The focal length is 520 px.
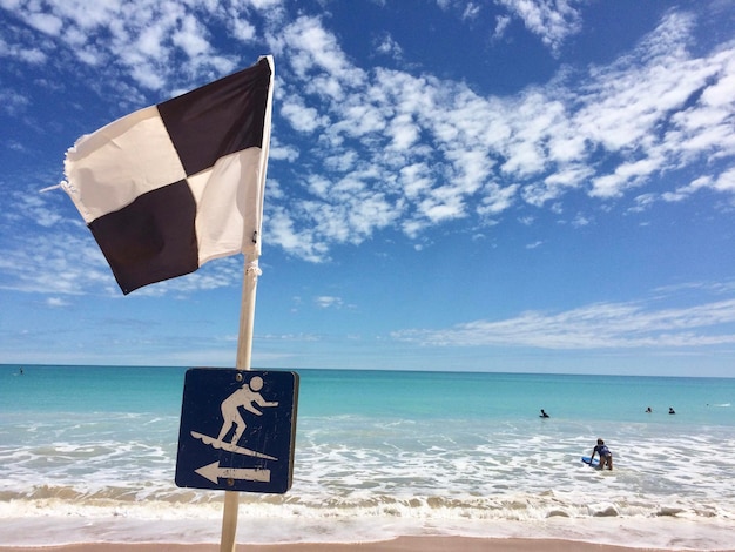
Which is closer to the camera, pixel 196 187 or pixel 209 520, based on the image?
pixel 196 187

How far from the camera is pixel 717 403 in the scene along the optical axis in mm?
56219

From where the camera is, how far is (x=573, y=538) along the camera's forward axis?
788 centimetres

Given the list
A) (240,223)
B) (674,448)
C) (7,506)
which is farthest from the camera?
(674,448)

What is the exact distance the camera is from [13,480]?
1200 cm

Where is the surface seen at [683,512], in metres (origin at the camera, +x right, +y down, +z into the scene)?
(6.10, 4.56, 9.95)

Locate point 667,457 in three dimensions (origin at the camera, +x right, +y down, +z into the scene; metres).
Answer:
(10.28, 6.21, 17.67)

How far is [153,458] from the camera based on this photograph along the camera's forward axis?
599 inches

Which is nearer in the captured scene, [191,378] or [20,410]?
[191,378]

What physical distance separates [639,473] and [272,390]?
15.5 m

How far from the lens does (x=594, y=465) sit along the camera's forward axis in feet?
51.0

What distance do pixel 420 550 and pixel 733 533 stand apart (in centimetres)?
561

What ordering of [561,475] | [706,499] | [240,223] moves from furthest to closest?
[561,475], [706,499], [240,223]

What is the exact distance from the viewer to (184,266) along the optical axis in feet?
11.3

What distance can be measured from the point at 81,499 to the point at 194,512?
2951 millimetres

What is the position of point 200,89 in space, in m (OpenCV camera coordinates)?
(-1.10, -1.22, 3.38)

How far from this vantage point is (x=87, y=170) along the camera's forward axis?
3432 mm

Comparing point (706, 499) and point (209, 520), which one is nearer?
point (209, 520)

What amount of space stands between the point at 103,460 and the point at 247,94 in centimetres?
1478

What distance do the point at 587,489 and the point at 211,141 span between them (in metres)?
12.6

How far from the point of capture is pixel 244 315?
9.35 feet

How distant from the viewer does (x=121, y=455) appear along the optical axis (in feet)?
51.8

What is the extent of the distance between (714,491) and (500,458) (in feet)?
19.5
